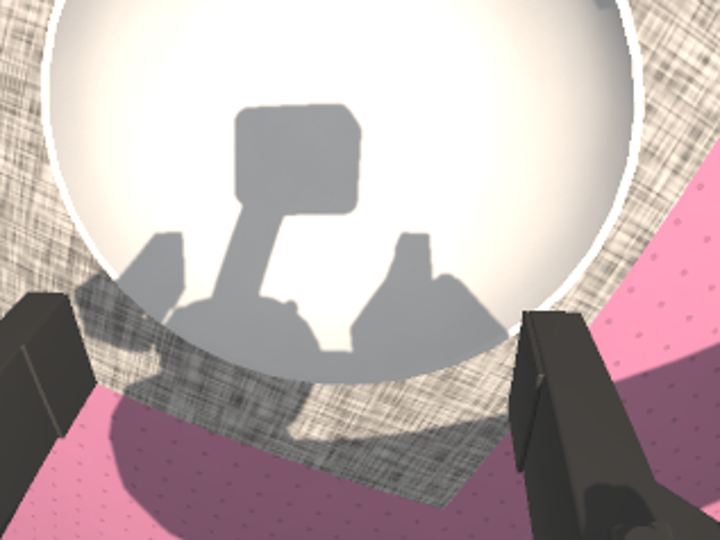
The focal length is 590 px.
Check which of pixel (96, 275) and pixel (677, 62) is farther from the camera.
pixel (96, 275)
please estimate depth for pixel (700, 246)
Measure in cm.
22
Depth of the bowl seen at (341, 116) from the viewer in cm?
21
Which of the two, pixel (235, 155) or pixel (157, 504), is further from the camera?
pixel (157, 504)
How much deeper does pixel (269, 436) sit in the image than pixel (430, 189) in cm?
8
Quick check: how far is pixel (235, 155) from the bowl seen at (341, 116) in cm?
4
